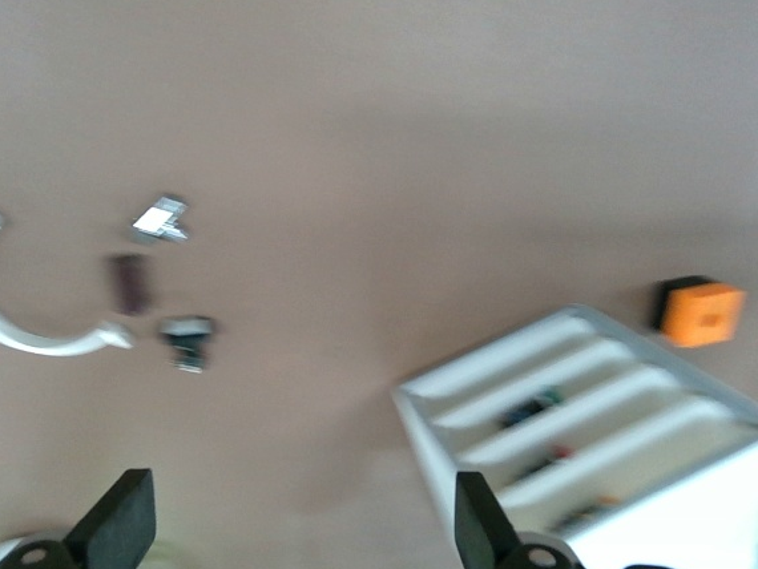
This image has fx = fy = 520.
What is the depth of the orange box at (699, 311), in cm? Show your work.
Physical size ≈ 10.3 cm
Edges: (694, 346), (705, 276)
Size in the image = √((705 − 694)² + (346 − 276)²) = 71 px
Depth = focal length × physical size ÷ size in the image = 520 × 10.3 ÷ 71 = 75.4 cm
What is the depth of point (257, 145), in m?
0.53
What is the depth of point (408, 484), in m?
0.80
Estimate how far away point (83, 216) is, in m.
0.52
